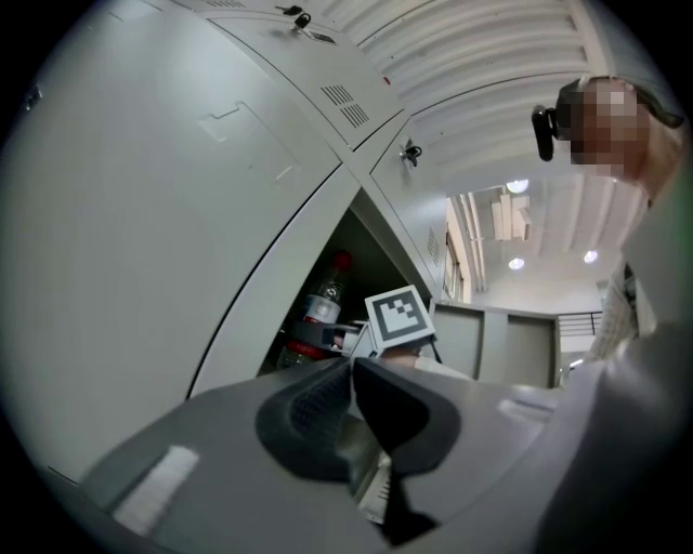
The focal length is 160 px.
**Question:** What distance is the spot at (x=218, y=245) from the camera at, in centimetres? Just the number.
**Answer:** 7.0

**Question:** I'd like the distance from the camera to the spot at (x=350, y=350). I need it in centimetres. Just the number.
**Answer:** 18.4

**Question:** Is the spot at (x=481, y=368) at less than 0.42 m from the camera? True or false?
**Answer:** true

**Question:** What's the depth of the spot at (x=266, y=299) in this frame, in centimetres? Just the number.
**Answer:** 8.8

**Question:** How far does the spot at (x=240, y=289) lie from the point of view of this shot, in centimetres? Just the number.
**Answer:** 7.8

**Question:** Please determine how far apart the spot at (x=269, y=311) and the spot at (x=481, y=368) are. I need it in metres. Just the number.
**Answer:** 0.301

